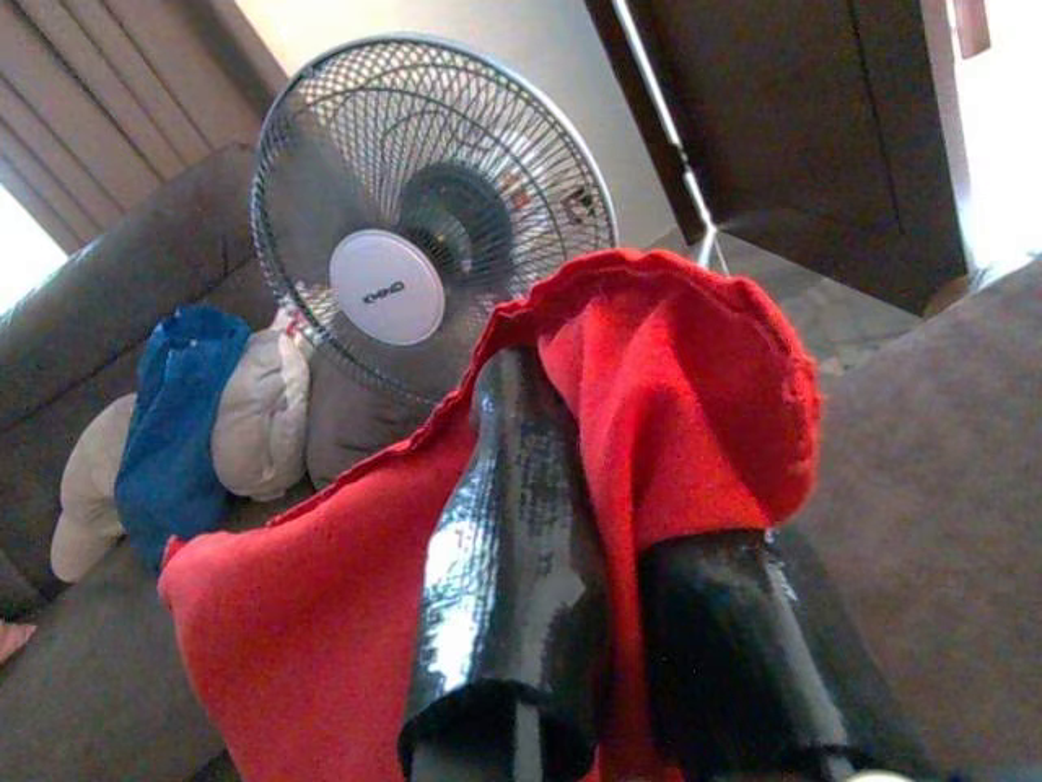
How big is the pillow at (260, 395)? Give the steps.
Real size ≈ 27.5 cm
Endpoints: (254, 499), (265, 331)
Size in the image = √((265 - 254)² + (499 - 331)²) = 168 px
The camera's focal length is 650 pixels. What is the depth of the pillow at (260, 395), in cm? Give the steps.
Depth = focal length × real size / size in the image = 650 × 27.5 / 168 = 106.4 cm
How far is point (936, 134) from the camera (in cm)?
97.3
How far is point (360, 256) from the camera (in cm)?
52.5
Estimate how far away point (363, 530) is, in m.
0.108
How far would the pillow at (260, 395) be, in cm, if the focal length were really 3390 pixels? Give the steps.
Depth = focal length × real size / size in the image = 3390 × 27.5 / 168 = 554.9 cm
